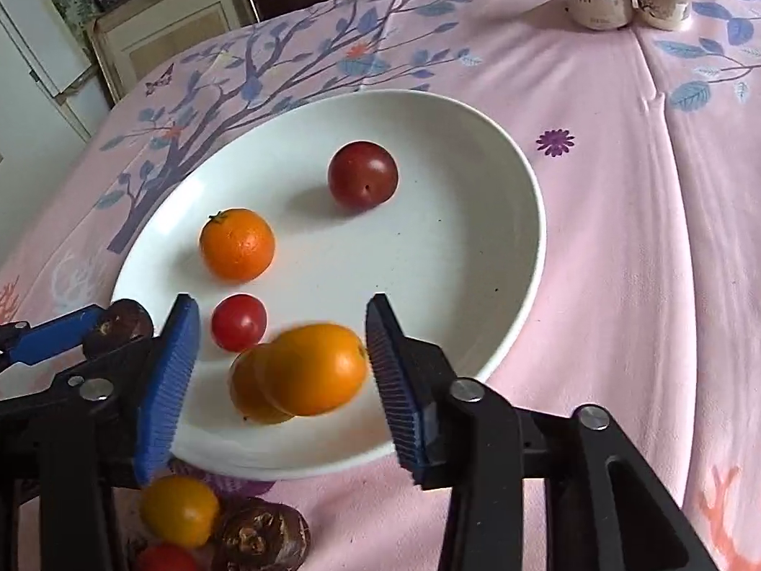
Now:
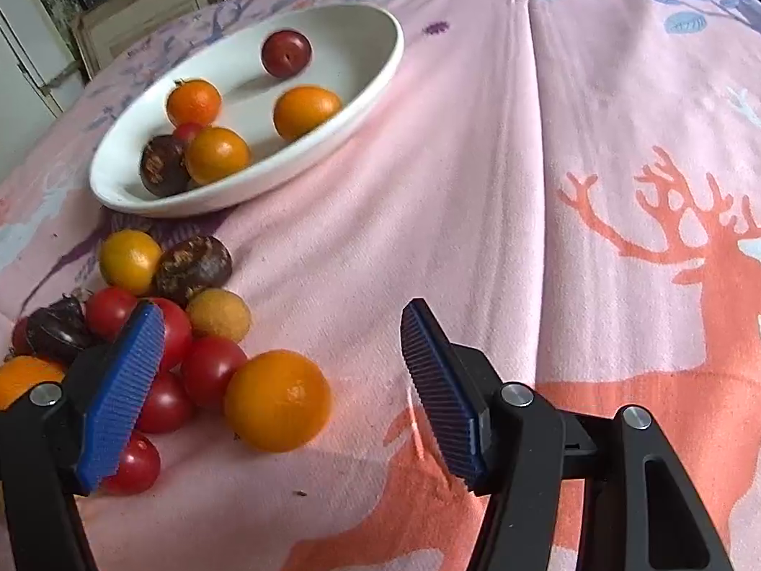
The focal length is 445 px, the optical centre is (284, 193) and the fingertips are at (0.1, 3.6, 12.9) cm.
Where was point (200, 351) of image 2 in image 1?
out of view
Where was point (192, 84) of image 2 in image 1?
[235, 219]
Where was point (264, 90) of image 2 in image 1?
[333, 222]
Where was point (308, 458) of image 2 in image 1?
out of view
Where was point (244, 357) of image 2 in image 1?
out of view
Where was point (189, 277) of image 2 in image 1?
out of view
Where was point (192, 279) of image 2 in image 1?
out of view
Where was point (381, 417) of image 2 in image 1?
out of view
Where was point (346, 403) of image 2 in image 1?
out of view
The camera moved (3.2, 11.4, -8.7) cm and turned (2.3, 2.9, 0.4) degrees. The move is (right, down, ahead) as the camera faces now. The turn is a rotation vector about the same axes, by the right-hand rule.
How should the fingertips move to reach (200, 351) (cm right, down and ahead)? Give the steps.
In image 1: out of view, so can't triangulate
Estimated depth ≈ 16.1 cm
Right of the camera ≈ -3.2 cm
Down from the camera ≈ 6.0 cm
Offset = (right, down, depth) - fingertips = (-3.2, 6.0, 16.1) - (0.1, 3.6, 12.9) = (-3.3, 2.4, 3.2) cm
Between the fingers? no
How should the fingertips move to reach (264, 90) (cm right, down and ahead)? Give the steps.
In image 1: (333, 222)
Lens distortion: small
Without the rotation = (333, 222) rotated by (-2.3, -2.9, -0.4) degrees = (311, 240)
Disparity in y = 240 - 90 = 150 px
Pixels from centre = 240 - 193 = 47 px
Depth = (focal length * move down - pixels from centre * move ahead) / disparity = (445 * 11.4 - 47 * (-8.7)) / 150 = (5073 - (-408.9)) / 150 = 5481.9 / 150 = 36.5 cm
Right of the camera ≈ -1.7 cm
Down from the camera ≈ -8.6 cm
Offset = (right, down, depth) - fingertips = (-1.7, -8.6, 36.5) - (0.1, 3.6, 12.9) = (-1.8, -12.2, 23.6) cm
Between the fingers? no
